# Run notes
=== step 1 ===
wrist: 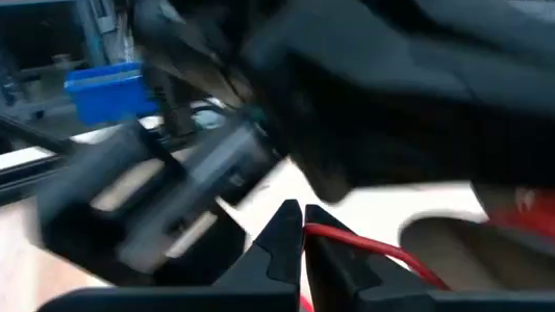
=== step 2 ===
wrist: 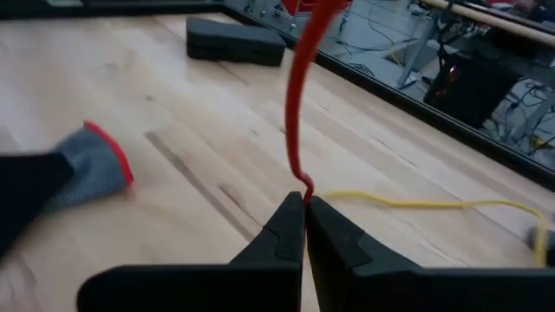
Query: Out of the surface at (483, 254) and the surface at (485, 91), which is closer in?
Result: the surface at (483, 254)
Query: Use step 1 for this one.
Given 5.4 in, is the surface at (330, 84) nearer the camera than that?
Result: yes
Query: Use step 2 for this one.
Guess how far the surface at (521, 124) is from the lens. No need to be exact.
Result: 90 in
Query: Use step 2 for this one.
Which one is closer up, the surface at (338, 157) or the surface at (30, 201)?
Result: the surface at (30, 201)
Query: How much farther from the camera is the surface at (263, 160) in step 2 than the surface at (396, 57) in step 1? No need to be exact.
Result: 9 in
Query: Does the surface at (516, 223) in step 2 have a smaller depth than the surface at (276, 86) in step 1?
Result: no
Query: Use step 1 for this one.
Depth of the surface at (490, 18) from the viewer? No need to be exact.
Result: 3 in
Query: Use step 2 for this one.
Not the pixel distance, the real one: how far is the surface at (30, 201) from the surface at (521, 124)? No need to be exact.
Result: 120 in
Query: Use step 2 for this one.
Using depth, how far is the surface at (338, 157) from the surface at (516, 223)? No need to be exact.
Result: 8 in
